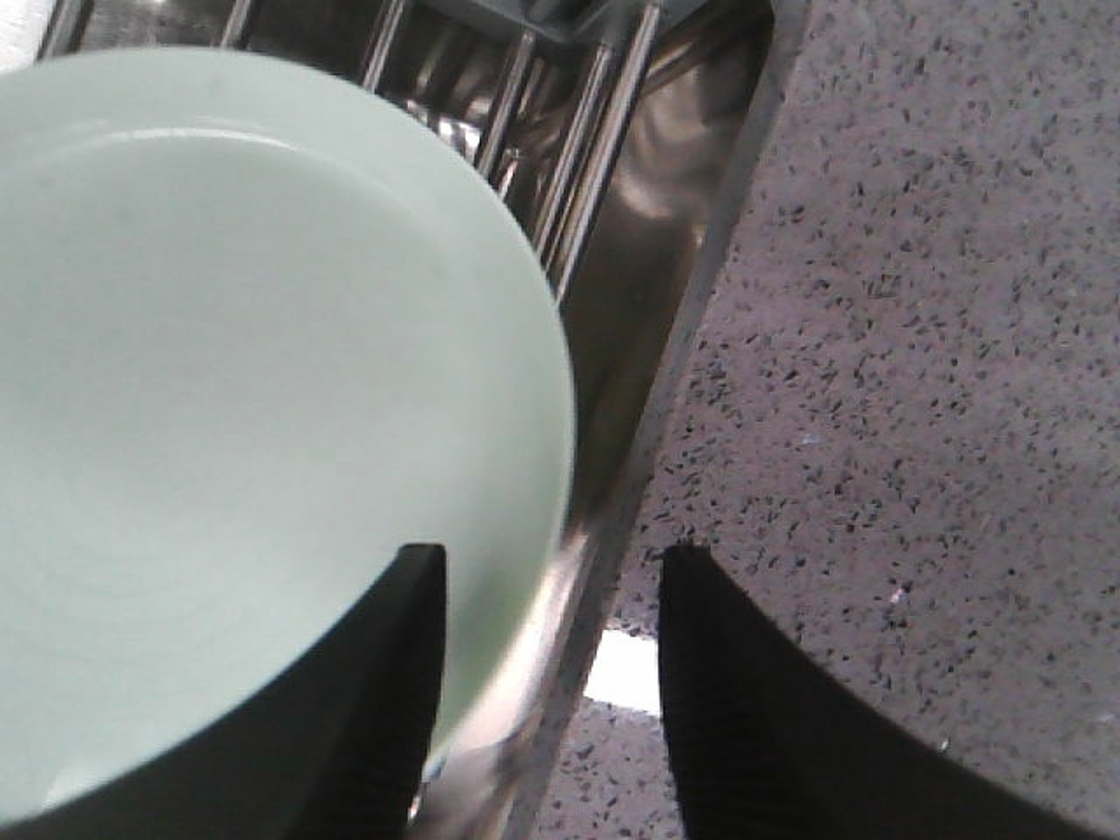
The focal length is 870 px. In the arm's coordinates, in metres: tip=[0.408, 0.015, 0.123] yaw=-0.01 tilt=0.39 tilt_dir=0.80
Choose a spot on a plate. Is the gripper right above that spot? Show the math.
Plate: pixel (286, 357)
Spot straight below the gripper: (476, 515)
Gap right in the picture ≈ -0.037 m
Gap up in the picture ≈ 0.031 m
Picture right, in the arm's axes = (cos(yaw), sin(yaw)) = (cos(-0.01), sin(-0.01)) = (1.000, -0.010)
Picture up, in the arm's axes = (-sin(yaw), cos(yaw)) = (0.010, 1.000)
Move = gap right · picture right + gap up · picture up = -0.037 · (1.000, -0.010) + 0.031 · (0.010, 1.000) = (-0.037, 0.031) m
New position = tip + move = (0.408, 0.015) + (-0.037, 0.031) = (0.371, 0.046) m
Distance to move = √((-0.037)² + 0.031²) = 0.048 m
Lined up (within 0.02 m)? 0.048 ≥ 0.02, so no
